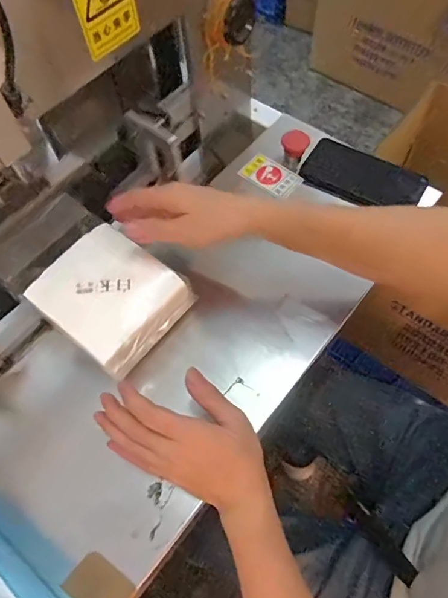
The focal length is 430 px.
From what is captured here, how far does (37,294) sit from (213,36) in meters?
0.336

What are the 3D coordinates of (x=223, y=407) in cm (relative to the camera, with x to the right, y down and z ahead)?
(-0.1, 10.0, 39.8)

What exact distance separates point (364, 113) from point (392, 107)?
0.367 feet

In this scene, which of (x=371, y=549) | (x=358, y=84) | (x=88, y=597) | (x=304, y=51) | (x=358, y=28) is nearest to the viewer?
(x=88, y=597)

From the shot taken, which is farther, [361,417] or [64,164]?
[361,417]

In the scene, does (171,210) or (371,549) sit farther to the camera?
(371,549)

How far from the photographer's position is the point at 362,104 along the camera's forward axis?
179.1cm

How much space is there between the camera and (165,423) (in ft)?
1.252

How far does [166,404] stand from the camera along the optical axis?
45.4 cm

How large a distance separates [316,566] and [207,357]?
30.1cm

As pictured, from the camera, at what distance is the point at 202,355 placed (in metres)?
0.477

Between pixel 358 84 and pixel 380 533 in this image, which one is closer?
pixel 380 533

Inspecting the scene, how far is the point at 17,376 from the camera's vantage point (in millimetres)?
528

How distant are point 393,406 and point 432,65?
1.458 meters

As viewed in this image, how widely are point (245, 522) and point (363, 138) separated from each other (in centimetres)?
166.6

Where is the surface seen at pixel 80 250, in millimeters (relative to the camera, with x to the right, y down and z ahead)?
(-151, -51, 458)

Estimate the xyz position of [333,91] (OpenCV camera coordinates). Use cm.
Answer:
(44.6, -84.4, 178.5)

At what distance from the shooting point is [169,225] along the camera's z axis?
0.417m

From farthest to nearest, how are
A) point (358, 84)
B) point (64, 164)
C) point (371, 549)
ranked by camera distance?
point (358, 84), point (371, 549), point (64, 164)

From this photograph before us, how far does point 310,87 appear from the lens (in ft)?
5.751

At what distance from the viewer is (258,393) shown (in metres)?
0.459

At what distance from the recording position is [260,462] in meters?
0.392

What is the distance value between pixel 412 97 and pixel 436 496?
163.6 centimetres
